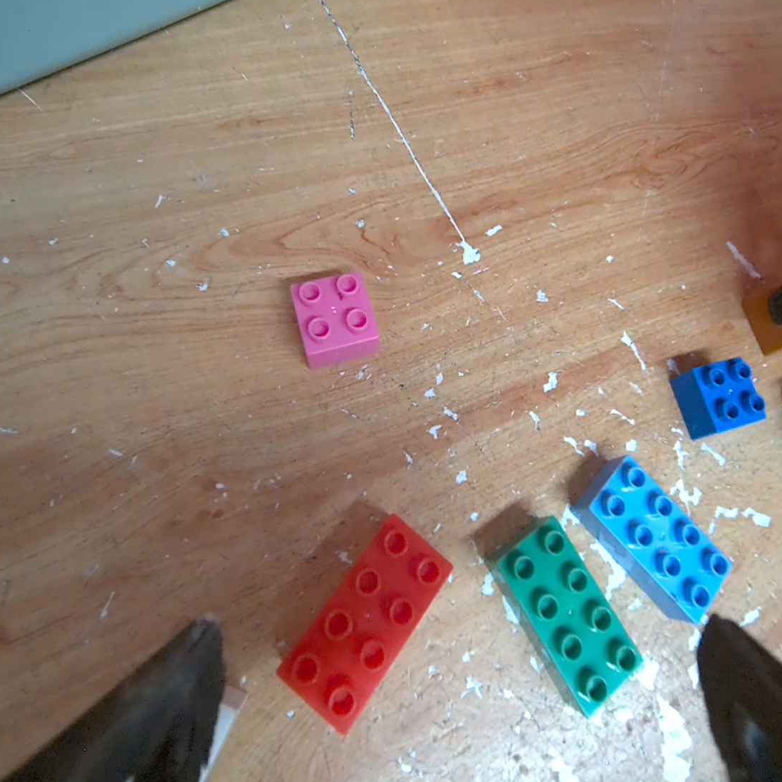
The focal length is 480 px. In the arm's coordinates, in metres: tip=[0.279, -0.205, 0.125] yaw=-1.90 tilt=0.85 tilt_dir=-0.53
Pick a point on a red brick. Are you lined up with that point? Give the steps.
Red brick: at (366, 625)
Going straight down, the gripper lands at: (401, 607)
Gap right in the picture: about -0.012 m
Gap up in the picture: about -0.005 m
Picture right, in the arm's axes = (cos(yaw), sin(yaw)) = (cos(-1.90), sin(-1.90)) = (-0.323, -0.946)
Picture up, in the arm's axes = (-sin(yaw), cos(yaw)) = (0.946, -0.323)
Move = gap right * picture right + gap up * picture up = -0.012 * (-0.323, -0.946) + (-0.005) * (0.946, -0.323) = (-0.001, 0.013) m
Goal = tip + move = (0.279, -0.205) + (-0.001, 0.013) = (0.278, -0.192) m
Distance to move = sqrt((-0.001)^2 + 0.013^2) = 0.013 m
Lined up (within 0.02 m)? 0.013 < 0.02, so yes
